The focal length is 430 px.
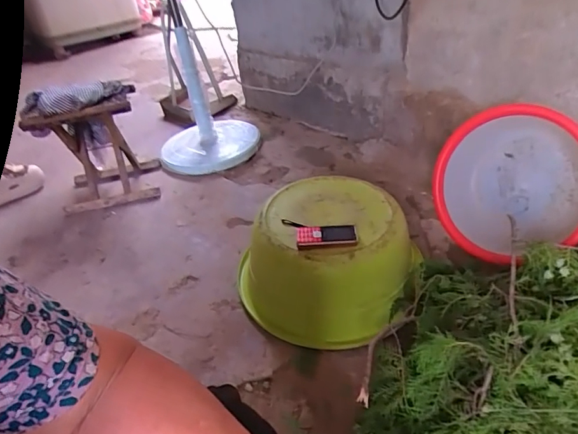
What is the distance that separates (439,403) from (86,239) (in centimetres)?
104.3

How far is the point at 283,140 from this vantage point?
155.6cm

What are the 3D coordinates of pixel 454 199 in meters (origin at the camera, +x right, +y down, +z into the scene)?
(0.461, -0.049, 1.189)

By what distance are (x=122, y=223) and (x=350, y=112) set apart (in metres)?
0.812

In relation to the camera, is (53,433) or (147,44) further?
(147,44)

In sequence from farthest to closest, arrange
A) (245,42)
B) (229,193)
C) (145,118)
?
(145,118) > (245,42) > (229,193)

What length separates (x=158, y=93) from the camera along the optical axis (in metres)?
2.058

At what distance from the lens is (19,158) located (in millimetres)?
1526

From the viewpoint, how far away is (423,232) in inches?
44.11

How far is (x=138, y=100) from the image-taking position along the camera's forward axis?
6.621ft

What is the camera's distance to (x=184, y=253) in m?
1.173

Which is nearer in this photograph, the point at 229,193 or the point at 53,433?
the point at 53,433

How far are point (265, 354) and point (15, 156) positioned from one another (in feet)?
4.042

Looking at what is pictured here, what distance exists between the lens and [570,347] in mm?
617

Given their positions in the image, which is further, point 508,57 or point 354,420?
point 508,57

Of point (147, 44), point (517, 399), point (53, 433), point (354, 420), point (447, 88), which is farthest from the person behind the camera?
point (147, 44)

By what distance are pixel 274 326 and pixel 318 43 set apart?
3.055 feet

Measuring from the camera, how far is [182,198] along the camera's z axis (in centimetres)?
137.4

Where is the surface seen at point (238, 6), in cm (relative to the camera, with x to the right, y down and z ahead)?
(-19.2, -79.3, 161.4)

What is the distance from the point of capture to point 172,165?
4.960 ft

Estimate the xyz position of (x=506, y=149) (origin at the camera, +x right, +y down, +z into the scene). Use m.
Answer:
(0.536, -0.167, 1.055)

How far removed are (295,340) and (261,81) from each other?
1.112 metres
